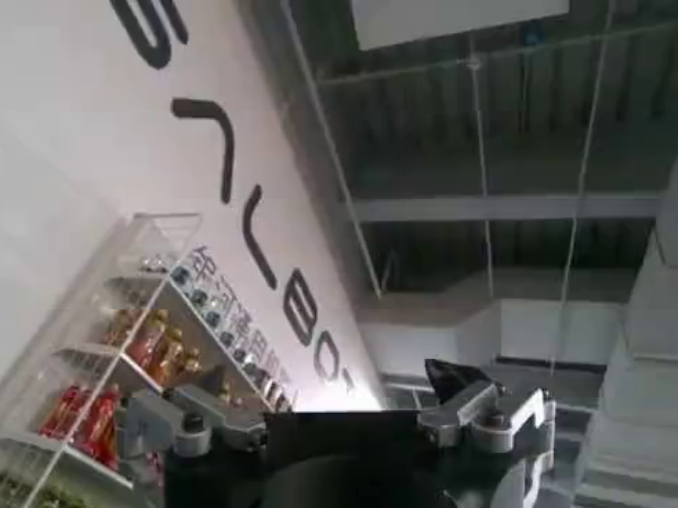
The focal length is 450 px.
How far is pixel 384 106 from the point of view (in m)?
0.856

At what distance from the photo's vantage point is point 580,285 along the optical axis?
0.899 m

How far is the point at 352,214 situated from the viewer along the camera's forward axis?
85.6 centimetres

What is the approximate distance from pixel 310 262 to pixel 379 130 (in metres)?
0.337

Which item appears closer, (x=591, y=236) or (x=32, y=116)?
(x=32, y=116)

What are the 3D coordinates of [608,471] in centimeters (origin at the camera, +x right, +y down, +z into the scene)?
(58.0, 47.1, 103.3)

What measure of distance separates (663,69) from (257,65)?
590 millimetres

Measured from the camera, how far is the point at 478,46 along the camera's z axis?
735mm

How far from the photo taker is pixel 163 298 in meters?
0.318

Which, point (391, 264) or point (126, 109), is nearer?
point (126, 109)

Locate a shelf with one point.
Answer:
(124, 387)

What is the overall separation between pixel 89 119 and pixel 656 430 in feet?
3.429

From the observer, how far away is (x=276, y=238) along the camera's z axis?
2.035 feet

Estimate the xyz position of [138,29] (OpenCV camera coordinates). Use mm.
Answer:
(-178, -200, 380)

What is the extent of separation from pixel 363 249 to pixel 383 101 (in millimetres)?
286

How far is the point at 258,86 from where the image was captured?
1.882ft

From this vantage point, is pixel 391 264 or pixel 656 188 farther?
pixel 391 264

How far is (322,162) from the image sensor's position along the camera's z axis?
75.5cm
